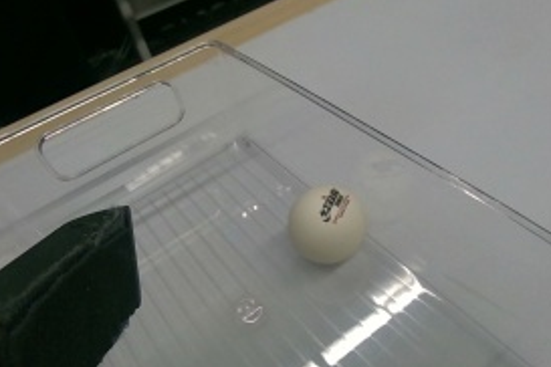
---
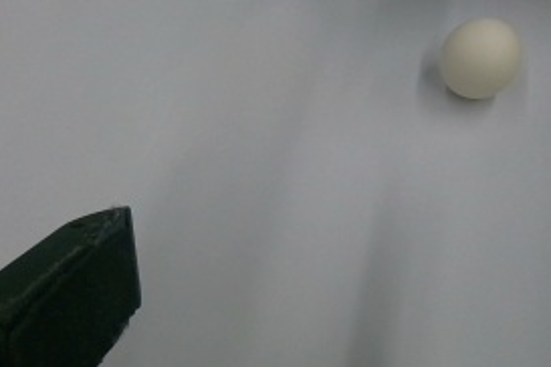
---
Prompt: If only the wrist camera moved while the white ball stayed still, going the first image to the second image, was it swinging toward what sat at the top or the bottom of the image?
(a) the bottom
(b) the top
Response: a

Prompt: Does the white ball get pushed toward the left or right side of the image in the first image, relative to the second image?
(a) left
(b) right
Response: a

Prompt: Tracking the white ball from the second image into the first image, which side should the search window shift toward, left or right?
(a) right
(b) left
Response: b

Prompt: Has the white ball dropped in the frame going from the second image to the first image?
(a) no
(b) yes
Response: b

